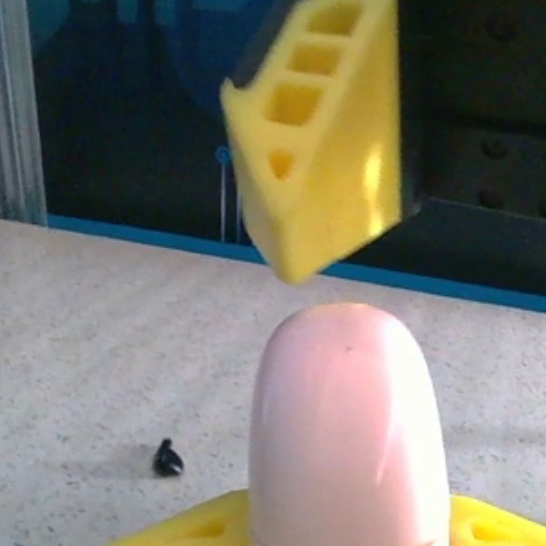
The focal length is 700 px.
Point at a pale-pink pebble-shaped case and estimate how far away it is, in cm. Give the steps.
Location: (347, 451)
Edge pixels: (250, 508), (448, 508)
Span in pixels = 448 - 250 = 198 px
Real span: about 1.9 cm
Depth = focal length * real span / span in pixels = 700 * 1.9 / 198 = 6.7 cm
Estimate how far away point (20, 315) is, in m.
0.563
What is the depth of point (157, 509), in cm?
36.5
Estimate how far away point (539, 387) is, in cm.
50.3
